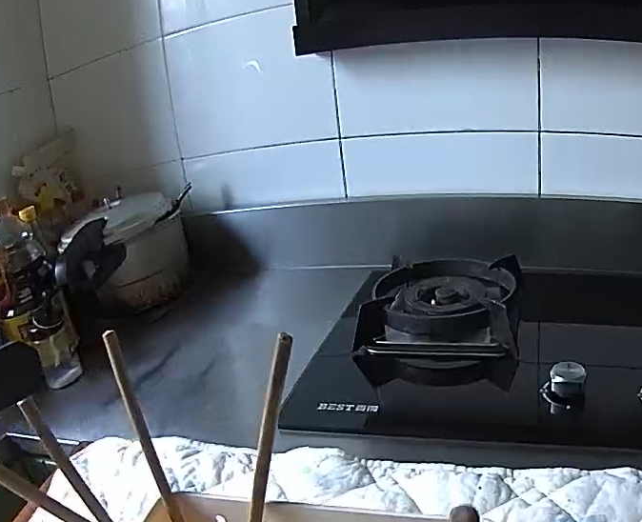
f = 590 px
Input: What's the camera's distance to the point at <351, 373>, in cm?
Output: 71 centimeters
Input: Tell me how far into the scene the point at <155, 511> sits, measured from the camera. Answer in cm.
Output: 31 centimeters
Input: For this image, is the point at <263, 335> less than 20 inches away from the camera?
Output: No
